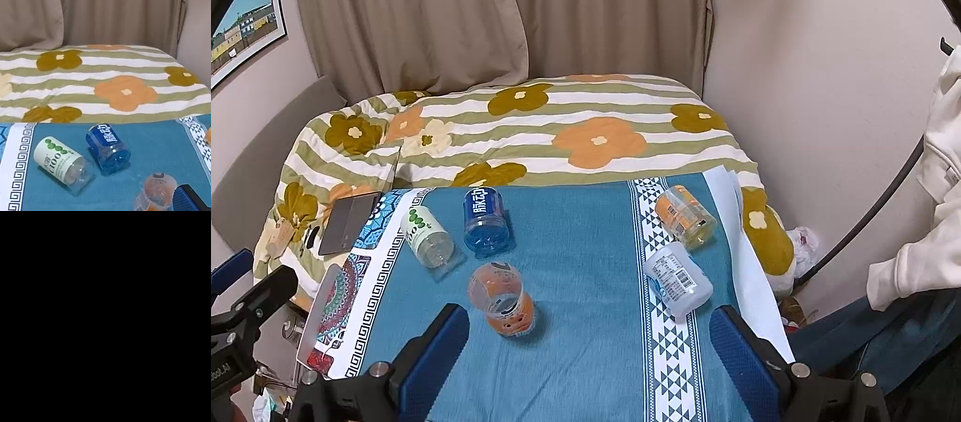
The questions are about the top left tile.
<question>How wide does the hand have to open to take the white-green cup at (62, 162)? [centimeters] No need to be exact.</question>
<answer>About 6 cm.</answer>
<question>As seen in the photo, which lies farther from the camera: the white-green cup at (62, 162) or the orange cup at (153, 198)?</question>
<answer>The white-green cup.</answer>
<question>From the image, estimate how long the white-green cup at (62, 162) really is. [centimeters] No need to be exact.</question>
<answer>About 12 cm.</answer>
